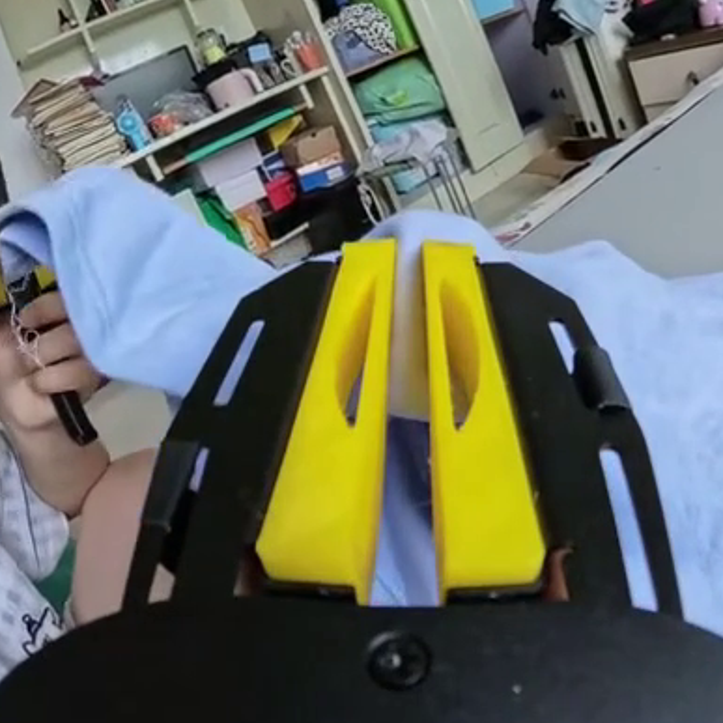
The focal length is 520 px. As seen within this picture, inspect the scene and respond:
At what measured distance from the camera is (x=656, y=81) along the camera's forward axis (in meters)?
1.532

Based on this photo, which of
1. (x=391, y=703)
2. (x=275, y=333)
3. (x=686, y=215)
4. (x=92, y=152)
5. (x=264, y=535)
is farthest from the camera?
(x=92, y=152)

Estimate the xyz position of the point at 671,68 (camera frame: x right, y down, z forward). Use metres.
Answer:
(1.095, -0.993, 1.444)

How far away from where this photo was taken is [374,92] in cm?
222.2

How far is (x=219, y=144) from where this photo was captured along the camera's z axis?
2071mm

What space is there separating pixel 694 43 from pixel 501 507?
1.973 meters

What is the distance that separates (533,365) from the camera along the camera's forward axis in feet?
0.279

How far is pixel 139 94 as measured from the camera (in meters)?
2.059

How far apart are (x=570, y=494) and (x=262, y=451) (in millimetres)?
44

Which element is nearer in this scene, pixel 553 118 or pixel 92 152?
pixel 92 152

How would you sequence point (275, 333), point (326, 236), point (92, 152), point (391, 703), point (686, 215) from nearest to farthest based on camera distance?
1. point (391, 703)
2. point (275, 333)
3. point (686, 215)
4. point (92, 152)
5. point (326, 236)

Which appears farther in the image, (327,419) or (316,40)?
(316,40)

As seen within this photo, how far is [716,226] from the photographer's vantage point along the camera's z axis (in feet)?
1.343

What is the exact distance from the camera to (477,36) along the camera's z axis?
2.225 meters

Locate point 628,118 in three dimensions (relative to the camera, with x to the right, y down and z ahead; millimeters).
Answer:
(1088, -953, 1798)

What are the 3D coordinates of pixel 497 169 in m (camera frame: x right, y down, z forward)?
(0.688, -0.958, 2.468)

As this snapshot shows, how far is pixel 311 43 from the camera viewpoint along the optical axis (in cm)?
202.7

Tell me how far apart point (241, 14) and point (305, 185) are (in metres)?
1.051

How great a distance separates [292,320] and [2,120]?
2.671 meters

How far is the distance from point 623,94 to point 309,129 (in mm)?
1436

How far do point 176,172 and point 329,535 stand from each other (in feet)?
7.673

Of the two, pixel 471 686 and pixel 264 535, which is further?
pixel 264 535

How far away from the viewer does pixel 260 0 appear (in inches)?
83.63
